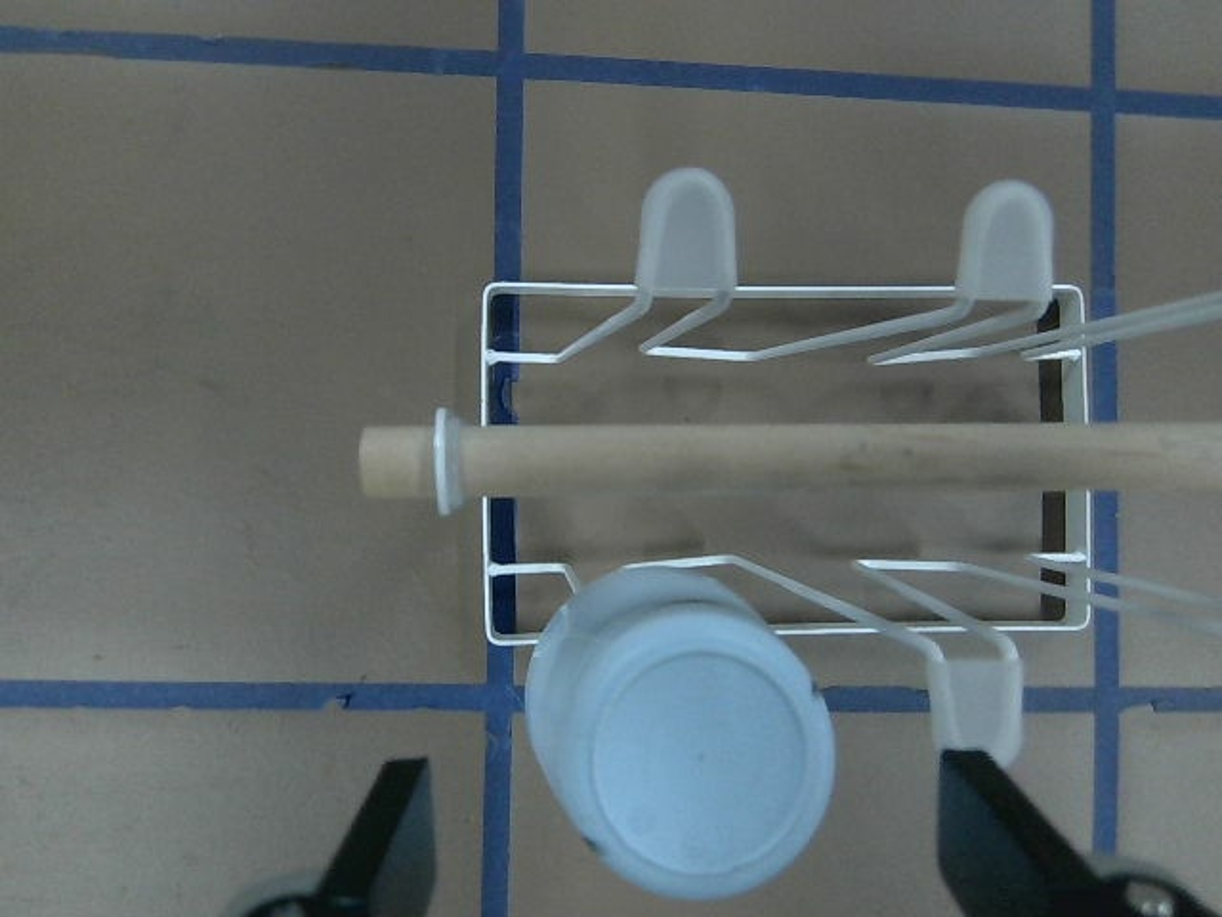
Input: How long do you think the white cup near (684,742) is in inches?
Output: 3 in.
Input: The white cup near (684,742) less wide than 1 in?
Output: No.
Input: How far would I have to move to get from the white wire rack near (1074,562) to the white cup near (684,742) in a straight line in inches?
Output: 9 in.
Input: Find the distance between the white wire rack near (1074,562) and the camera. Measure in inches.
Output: 14 in.
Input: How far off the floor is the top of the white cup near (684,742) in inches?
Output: 6 in.
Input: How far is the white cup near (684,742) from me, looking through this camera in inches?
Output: 7 in.
